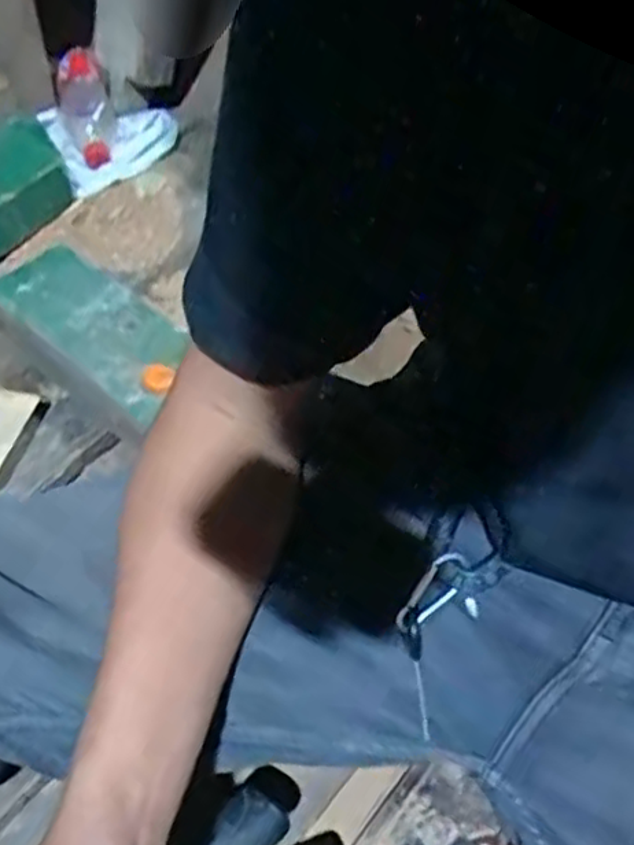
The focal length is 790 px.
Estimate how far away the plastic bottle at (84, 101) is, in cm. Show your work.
Endpoints: (71, 49), (100, 167)
Physical size ≈ 14.8 cm
Size in pixels = √((100 - 71)² + (167 - 49)²) = 122 px
Distance = focal length × physical size / size in pixels = 790 × 14.8 / 122 = 95.8 cm
